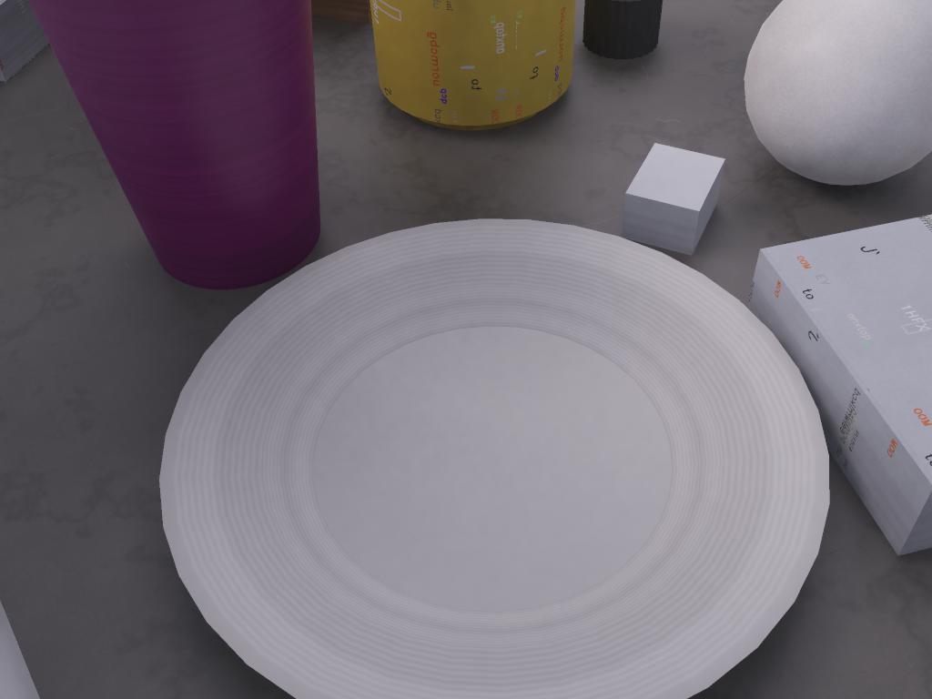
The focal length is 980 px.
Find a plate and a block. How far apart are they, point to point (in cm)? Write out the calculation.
Plate: pixel (494, 471), depth ≈ 24.5 cm
Block: pixel (672, 198), depth ≈ 29.8 cm
Gap in the image plane ≈ 9.4 cm
Depth gap = 29.8 - 24.5 = 5.3 cm
Straight-line distance = sqrt(gap in the image plane^2 + depth gap^2) = sqrt(9.4^2 + 5.3^2) = 10.8 cm
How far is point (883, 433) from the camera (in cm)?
22.4
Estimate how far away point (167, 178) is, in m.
0.267
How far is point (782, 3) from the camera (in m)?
0.307
